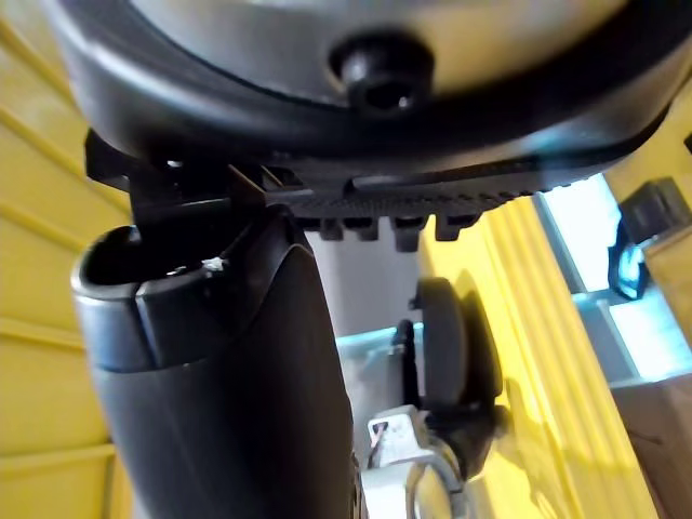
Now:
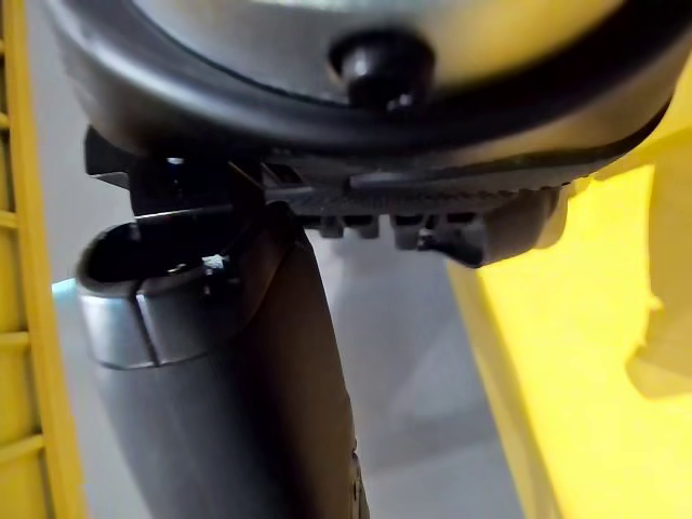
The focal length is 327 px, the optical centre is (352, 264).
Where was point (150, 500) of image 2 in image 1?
on the gripper
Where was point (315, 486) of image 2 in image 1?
on the gripper
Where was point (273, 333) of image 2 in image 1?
on the gripper
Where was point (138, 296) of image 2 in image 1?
on the gripper
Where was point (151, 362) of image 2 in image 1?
moved
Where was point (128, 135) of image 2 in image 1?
on the gripper
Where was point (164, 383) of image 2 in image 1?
moved
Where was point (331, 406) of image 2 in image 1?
on the gripper
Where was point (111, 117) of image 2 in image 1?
on the gripper
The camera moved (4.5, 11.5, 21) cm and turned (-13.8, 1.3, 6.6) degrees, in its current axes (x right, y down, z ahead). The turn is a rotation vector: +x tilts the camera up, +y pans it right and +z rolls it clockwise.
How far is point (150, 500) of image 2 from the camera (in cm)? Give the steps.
Same point in image 1: it moves with the camera, so can't triangulate
Depth ≈ 5.7 cm
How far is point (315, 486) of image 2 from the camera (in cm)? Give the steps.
Same point in image 1: it moves with the camera, so can't triangulate
Depth ≈ 6.8 cm
